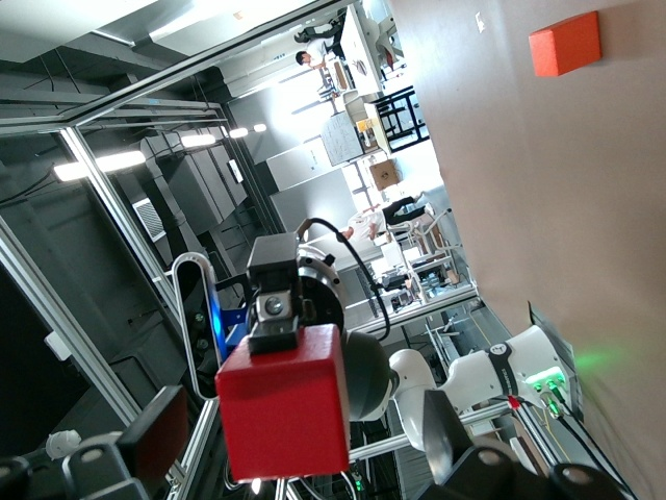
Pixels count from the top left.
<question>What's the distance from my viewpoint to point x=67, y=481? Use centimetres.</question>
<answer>9.7 cm</answer>
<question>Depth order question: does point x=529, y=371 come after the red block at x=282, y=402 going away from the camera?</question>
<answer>Yes</answer>
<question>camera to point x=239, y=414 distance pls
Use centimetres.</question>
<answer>18.2 cm</answer>
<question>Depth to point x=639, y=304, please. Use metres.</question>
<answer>0.533 m</answer>
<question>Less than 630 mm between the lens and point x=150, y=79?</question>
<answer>No</answer>
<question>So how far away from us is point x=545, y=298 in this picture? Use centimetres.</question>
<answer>87.7 cm</answer>
